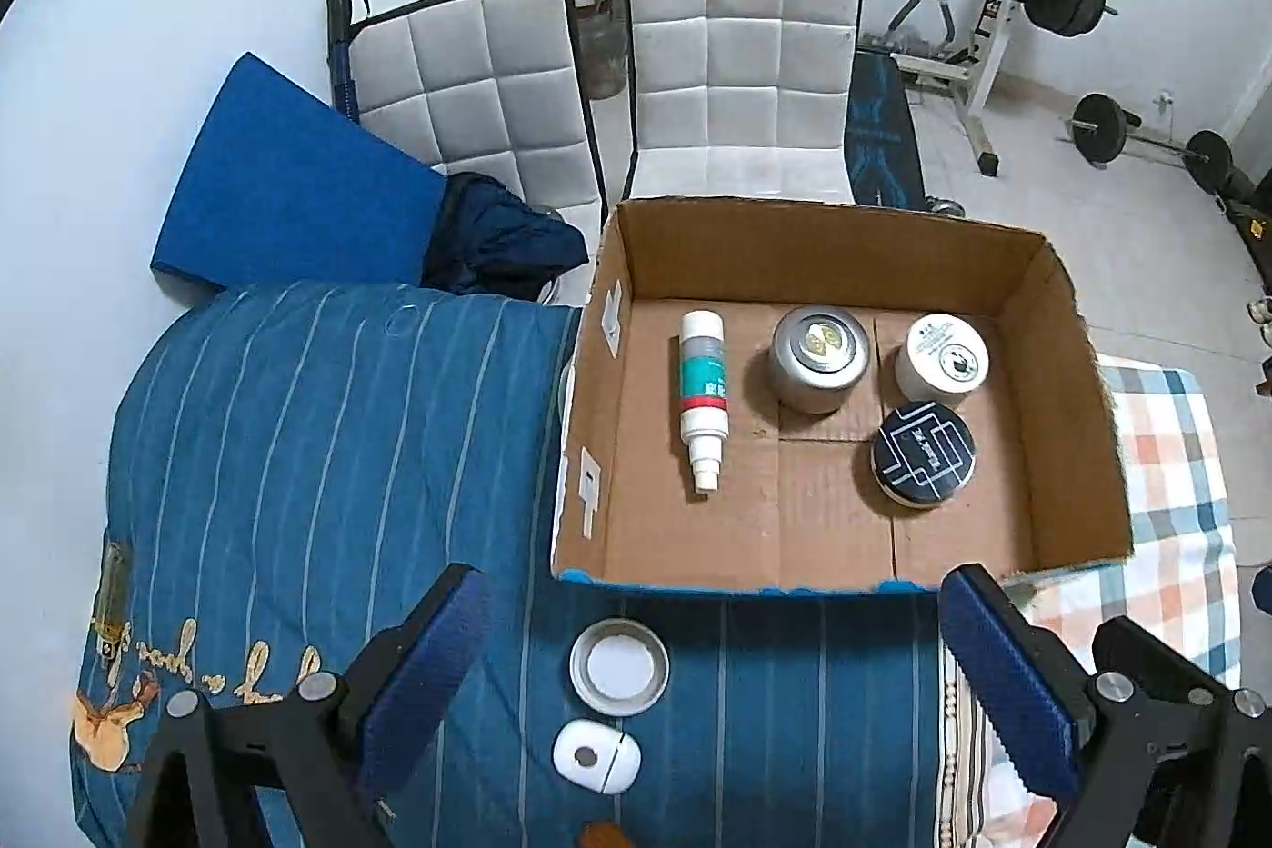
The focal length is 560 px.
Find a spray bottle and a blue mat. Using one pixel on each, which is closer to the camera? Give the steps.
Spray bottle: pixel (702, 395), depth ≈ 38.1 cm
Blue mat: pixel (281, 187), depth ≈ 50.3 cm
Compare the depths: 38.1 < 50.3
Closer to the camera: spray bottle
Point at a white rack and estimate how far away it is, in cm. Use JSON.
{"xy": [1009, 5], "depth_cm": 124.2}
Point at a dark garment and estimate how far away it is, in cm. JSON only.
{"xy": [503, 234], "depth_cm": 78.6}
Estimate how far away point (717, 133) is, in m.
0.960
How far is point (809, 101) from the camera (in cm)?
90.0
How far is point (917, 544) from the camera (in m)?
0.369
